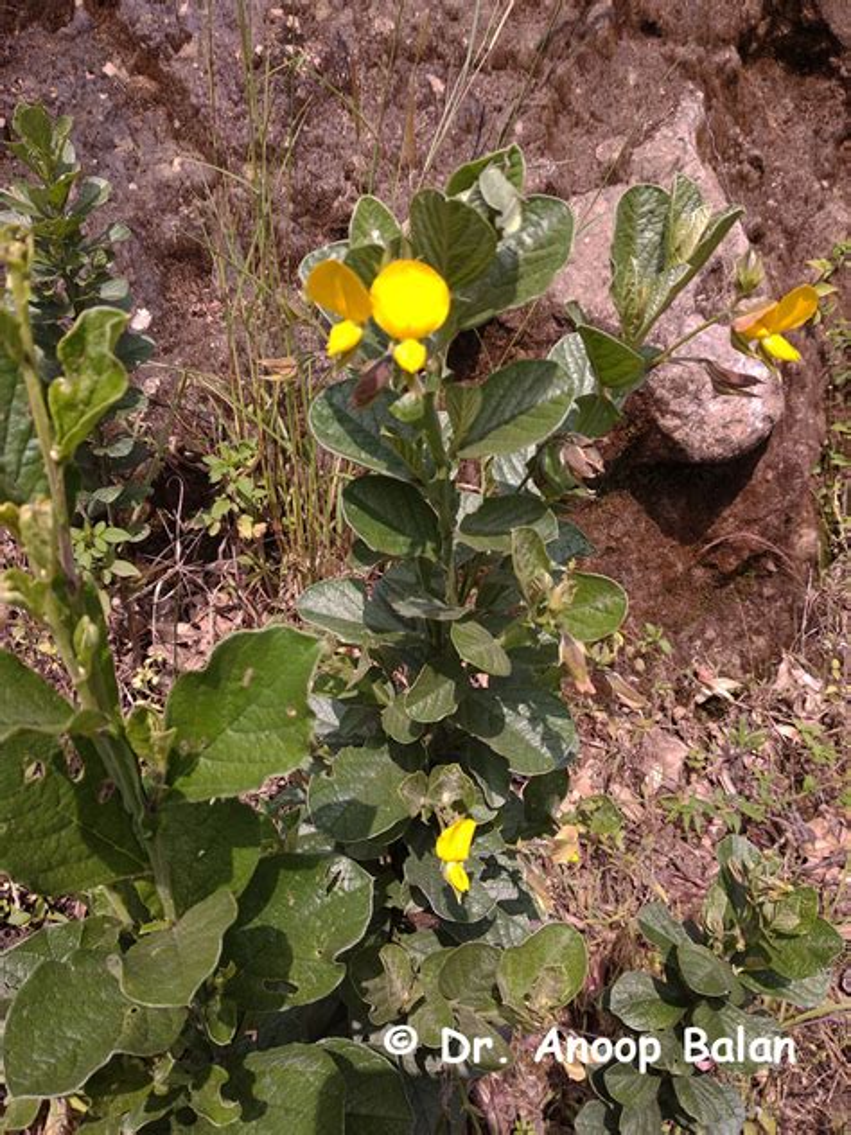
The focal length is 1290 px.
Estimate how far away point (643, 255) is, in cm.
54.4
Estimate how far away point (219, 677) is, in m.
0.450
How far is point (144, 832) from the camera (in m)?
0.462
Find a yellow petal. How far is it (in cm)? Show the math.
Pixel: (410, 300)
Edge pixels: (377, 275), (442, 325)
Apparent size = √((442 - 377)² + (325 - 275)²) = 82 px
Real size ≈ 2.8 cm
Distance from the camera = focal length · real size / apparent size = 1290 · 2.8 / 82 = 44.0 cm
